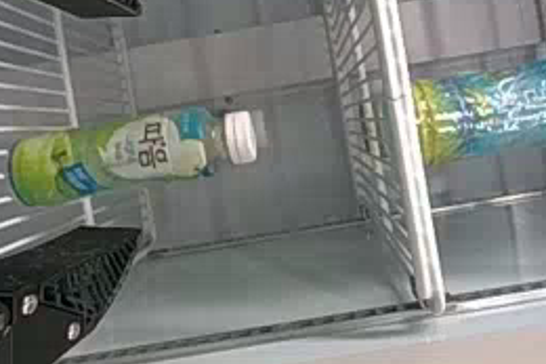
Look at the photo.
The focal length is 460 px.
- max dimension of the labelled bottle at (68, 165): 179 mm.
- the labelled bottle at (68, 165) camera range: 328 mm.
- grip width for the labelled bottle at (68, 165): 49 mm.
